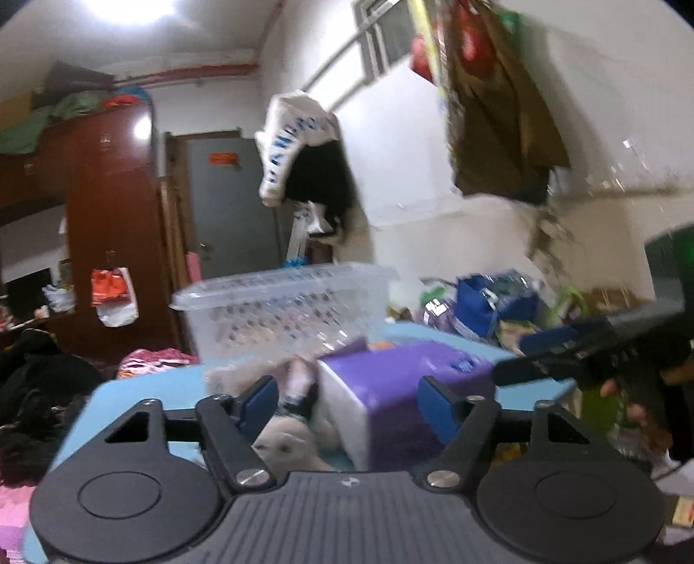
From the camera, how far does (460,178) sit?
0.69m

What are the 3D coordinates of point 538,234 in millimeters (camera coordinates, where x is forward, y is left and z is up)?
(736, -509, 195)

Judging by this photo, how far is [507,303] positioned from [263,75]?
308.8 cm

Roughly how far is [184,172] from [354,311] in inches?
112.05

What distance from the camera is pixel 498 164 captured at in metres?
0.62

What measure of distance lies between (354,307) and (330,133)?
1.50 m

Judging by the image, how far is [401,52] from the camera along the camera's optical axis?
1113 millimetres

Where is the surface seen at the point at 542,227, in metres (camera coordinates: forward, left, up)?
(0.726, -0.519, 0.212)

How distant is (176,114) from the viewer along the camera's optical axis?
2.43m

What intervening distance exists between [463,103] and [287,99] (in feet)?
3.59

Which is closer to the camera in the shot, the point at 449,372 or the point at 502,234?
the point at 449,372

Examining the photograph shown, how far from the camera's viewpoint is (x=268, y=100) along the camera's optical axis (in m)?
2.46

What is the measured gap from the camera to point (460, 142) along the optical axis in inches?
24.52

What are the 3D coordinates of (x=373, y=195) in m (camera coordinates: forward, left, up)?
(1.443, -0.122, 0.521)

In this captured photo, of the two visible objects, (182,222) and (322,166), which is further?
(182,222)

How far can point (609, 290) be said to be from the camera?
0.62m

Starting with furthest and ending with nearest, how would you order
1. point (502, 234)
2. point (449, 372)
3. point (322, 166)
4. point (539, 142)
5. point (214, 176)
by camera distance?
point (214, 176) → point (322, 166) → point (502, 234) → point (539, 142) → point (449, 372)

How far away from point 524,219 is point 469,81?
0.42m

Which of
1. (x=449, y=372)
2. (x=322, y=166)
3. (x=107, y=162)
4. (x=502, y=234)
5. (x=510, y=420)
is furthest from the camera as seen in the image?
(x=107, y=162)

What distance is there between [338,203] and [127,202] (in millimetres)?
1724

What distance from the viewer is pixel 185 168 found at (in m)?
2.45

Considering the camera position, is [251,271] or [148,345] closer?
[148,345]

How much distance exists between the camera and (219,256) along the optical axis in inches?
105.50
